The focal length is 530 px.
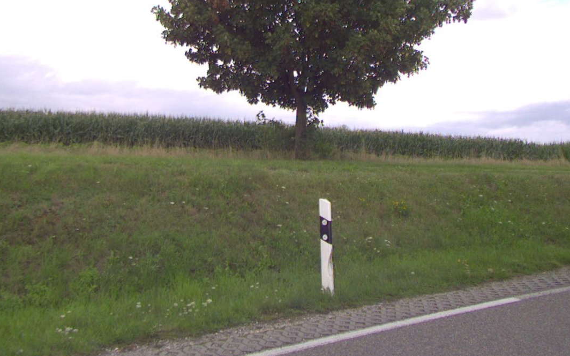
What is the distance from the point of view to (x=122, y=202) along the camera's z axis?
24.5 feet

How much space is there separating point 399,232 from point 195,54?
1147 centimetres

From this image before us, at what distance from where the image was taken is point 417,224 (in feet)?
31.5

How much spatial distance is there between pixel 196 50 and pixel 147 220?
1119cm

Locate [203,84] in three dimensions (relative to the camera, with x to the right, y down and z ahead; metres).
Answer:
(-3.03, -3.35, 19.44)

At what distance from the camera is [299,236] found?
8150mm

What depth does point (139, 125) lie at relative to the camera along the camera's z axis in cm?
2539

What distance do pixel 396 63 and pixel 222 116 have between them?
14.5 meters

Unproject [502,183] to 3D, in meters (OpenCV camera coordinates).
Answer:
(4.57, 0.10, 11.72)

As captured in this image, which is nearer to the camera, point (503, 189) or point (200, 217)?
point (200, 217)

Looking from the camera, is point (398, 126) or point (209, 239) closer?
point (209, 239)

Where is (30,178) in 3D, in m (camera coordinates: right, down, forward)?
(-3.54, 0.01, 7.12)

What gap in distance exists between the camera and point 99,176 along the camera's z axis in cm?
781

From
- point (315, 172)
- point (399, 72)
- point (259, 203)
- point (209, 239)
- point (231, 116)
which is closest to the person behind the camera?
point (209, 239)

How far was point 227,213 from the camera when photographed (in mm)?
8144

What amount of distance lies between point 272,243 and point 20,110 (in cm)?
2272

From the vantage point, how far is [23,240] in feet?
20.7

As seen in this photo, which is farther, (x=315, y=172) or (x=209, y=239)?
(x=315, y=172)

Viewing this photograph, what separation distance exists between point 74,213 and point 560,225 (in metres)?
9.03

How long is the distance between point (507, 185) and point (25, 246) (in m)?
9.54

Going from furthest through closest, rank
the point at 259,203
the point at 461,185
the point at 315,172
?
the point at 461,185 > the point at 315,172 > the point at 259,203

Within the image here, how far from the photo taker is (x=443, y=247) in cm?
907

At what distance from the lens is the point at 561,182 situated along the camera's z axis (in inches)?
496
